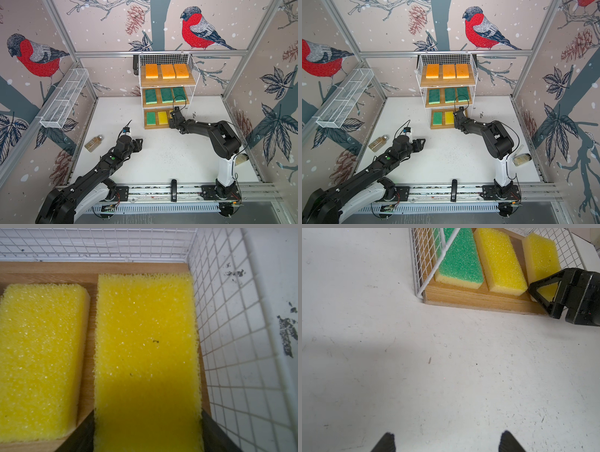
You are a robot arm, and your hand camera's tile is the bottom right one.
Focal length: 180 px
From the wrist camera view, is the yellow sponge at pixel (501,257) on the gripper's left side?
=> No.
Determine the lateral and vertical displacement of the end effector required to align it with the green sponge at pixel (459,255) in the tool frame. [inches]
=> 0.8 right; 2.6 up
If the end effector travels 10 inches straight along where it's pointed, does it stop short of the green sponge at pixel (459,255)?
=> No.
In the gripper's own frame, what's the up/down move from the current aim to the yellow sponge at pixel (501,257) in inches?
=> 2.3 up
